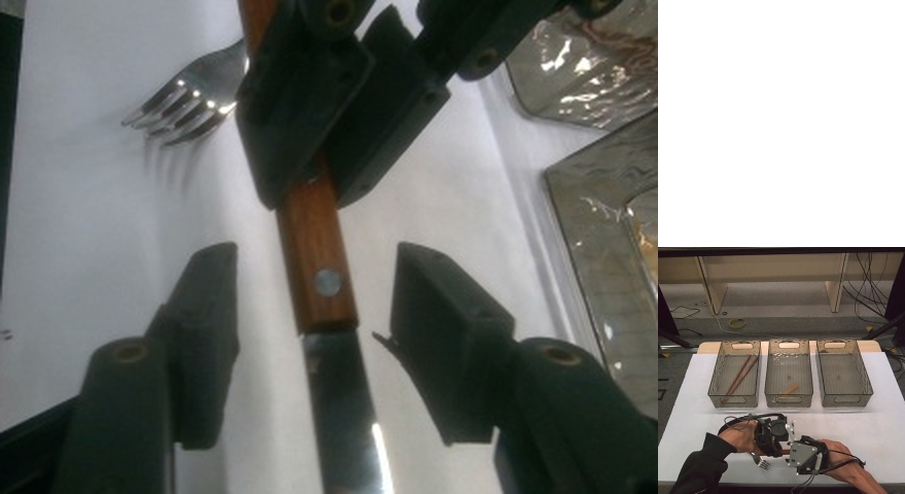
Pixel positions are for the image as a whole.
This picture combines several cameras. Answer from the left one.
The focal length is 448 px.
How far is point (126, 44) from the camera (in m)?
0.164
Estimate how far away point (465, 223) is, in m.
0.203
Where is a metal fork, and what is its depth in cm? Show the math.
Pixel: (192, 93)
Endpoints: (175, 74), (218, 124)
Apparent size = √((218 - 175)² + (124 - 74)²) = 66 px
Physical size ≈ 2.5 cm
Distance from the camera = focal length · physical size / apparent size = 448 · 2.5 / 66 = 17.0 cm
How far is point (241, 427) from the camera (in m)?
0.135
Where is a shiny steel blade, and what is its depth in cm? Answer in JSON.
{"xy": [344, 423], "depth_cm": 8.7}
